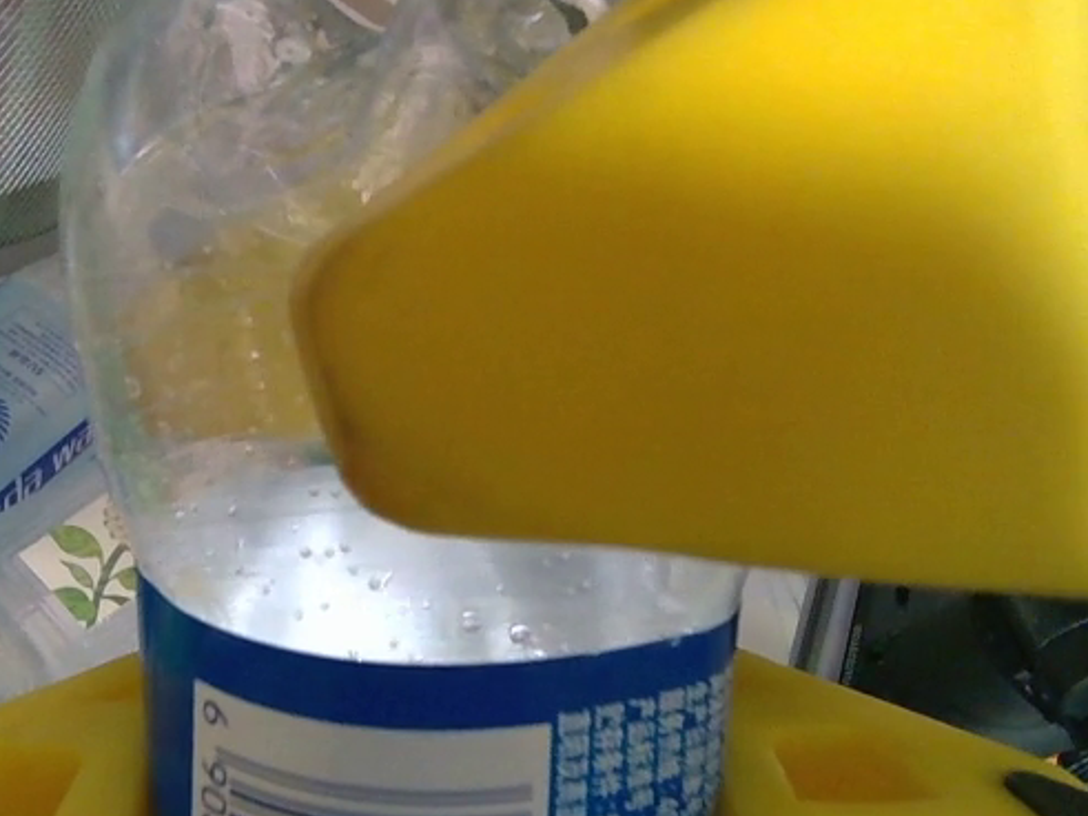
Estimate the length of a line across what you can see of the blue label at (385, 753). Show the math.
Physical size ≈ 4.0 cm
Opposite edges: (150, 738), (719, 775)
Size in pixels = √((719 − 150)² + (775 − 738)²) = 570 px
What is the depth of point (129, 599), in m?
0.220
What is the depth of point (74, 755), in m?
0.069
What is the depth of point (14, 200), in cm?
32.8
